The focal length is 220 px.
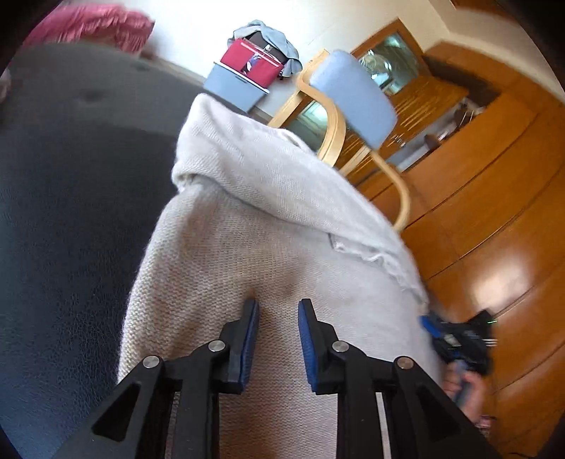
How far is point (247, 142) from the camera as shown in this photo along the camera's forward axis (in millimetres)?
208

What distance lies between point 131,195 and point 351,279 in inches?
8.36

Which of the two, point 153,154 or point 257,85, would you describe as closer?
point 153,154

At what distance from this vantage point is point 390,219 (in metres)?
1.422

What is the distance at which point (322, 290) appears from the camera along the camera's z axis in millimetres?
177

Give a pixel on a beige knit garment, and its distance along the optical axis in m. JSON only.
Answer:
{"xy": [268, 225], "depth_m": 0.176}

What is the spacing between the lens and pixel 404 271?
324 mm

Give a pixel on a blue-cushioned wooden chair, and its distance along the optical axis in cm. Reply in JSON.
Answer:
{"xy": [353, 94], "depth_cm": 64.5}

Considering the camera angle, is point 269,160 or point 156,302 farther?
point 269,160

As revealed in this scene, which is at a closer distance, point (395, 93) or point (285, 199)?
point (285, 199)

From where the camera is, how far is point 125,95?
6.50 inches

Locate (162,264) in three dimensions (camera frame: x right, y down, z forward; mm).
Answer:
(-57, 9, 99)

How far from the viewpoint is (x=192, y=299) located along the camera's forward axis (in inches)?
4.01

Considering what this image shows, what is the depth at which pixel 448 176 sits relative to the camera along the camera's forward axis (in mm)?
1071

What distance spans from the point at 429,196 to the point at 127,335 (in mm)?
1616

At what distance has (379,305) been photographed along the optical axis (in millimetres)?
230

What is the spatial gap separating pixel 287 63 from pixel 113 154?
1.983 metres

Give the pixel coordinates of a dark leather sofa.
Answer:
(71, 218)

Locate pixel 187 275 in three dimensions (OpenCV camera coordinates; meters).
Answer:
(-0.046, 0.015, 0.107)

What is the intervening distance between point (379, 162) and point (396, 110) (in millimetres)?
1891
